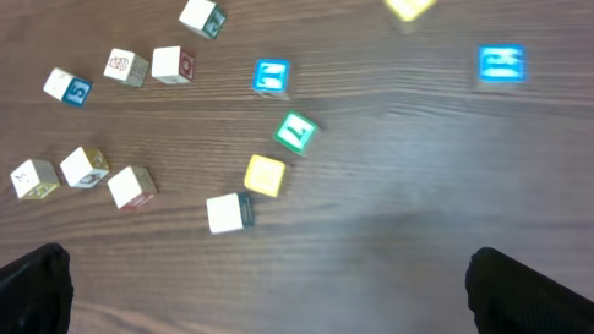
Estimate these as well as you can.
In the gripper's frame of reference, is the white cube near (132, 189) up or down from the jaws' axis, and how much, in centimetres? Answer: Down by 14.6 centimetres
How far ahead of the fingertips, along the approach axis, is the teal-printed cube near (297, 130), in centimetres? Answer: ~23.8 centimetres
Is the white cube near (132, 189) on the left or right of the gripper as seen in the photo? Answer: Left
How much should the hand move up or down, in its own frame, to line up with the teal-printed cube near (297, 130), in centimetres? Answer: Down by 8.0 centimetres
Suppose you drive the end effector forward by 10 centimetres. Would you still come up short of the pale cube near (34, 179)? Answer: Yes
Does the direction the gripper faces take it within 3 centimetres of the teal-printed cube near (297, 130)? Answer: No
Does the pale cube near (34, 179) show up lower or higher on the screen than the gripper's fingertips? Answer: Higher
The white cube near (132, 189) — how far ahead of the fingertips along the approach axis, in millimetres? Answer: ~244 millimetres
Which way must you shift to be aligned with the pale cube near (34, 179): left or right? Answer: Left
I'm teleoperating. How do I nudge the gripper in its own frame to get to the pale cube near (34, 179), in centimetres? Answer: Left by 25.9 centimetres, down by 15.8 centimetres and forward by 27.9 centimetres
